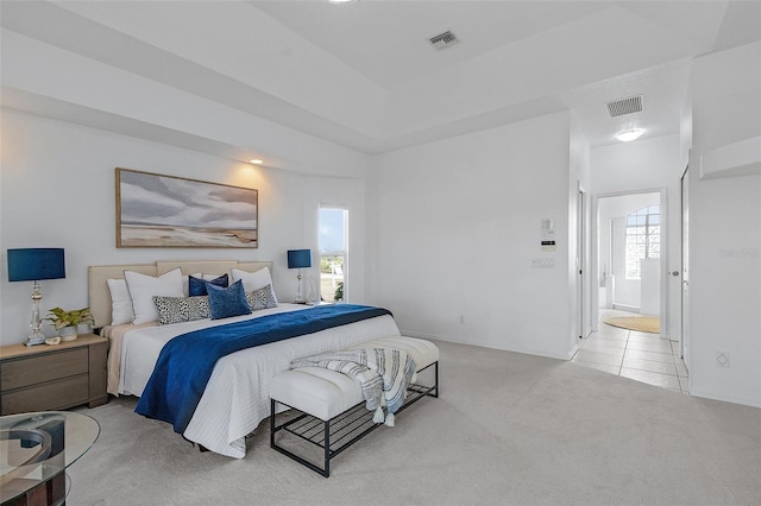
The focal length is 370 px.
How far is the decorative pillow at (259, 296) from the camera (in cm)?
419.1
